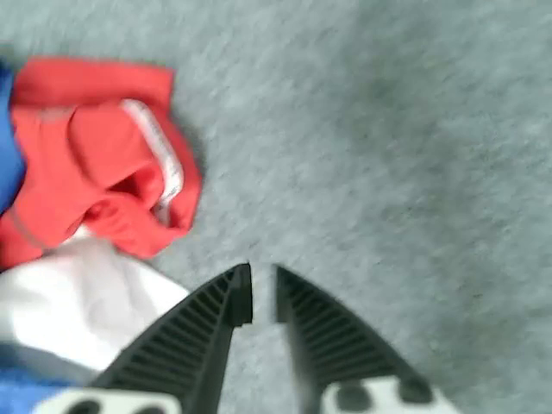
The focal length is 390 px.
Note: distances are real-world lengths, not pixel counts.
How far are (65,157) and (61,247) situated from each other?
0.215 ft

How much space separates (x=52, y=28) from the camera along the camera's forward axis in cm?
27.2

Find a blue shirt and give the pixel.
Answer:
(6,147)

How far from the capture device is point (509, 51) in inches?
9.60

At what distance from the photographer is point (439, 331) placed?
10.21 inches

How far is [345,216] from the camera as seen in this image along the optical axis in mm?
260

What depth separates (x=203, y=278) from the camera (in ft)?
0.895

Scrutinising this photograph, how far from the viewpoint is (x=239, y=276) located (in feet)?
0.401

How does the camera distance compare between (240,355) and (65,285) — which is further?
(240,355)

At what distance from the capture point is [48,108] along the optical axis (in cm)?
24.2

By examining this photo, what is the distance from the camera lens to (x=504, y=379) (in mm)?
257

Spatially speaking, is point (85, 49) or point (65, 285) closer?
point (65, 285)

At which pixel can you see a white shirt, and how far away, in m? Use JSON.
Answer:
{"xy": [82, 302], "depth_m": 0.230}

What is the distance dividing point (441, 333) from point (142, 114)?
0.776 feet

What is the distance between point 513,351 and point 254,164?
21.0 centimetres

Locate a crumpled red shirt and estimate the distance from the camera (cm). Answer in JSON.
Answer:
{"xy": [96, 164], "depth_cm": 22.0}

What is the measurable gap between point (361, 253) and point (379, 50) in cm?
13.2

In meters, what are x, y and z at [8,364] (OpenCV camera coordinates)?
(-0.154, 0.091, 0.225)

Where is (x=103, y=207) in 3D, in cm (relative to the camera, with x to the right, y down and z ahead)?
(-10.6, 0.0, 24.3)
